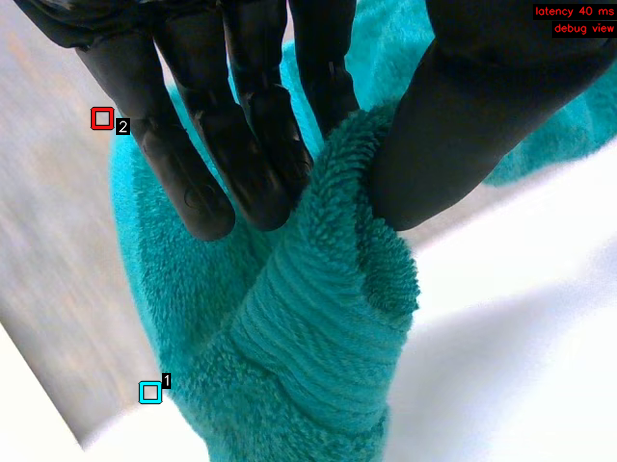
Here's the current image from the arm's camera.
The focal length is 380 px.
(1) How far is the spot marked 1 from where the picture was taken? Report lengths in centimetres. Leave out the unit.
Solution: 64.0
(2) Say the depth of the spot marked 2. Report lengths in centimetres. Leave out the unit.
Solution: 60.2
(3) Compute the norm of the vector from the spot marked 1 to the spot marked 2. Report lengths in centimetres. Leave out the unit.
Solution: 46.2
